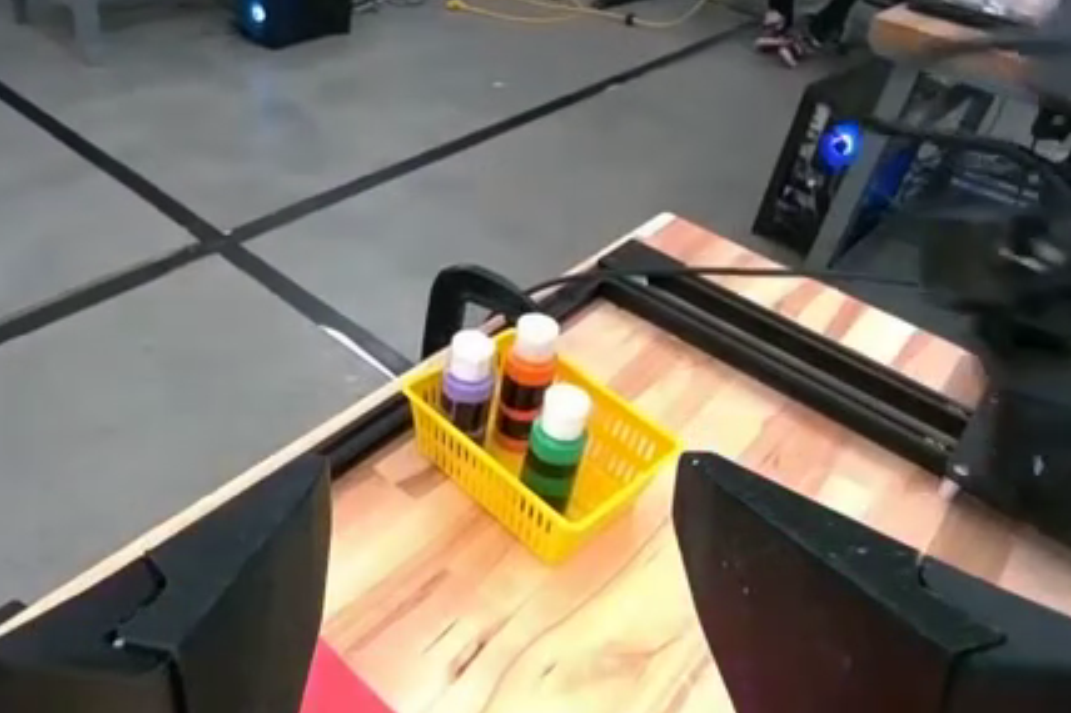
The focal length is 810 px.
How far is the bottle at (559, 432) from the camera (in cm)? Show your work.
True size ≈ 7.2 cm
Endpoints: (541, 496), (573, 385)
Apparent size = √((573 - 541)² + (496 - 385)²) = 116 px
Depth = focal length · true size / apparent size = 810 · 7.2 / 116 = 50.3 cm
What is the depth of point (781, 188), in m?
2.448
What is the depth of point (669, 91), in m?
3.582
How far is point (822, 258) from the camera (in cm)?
194.3
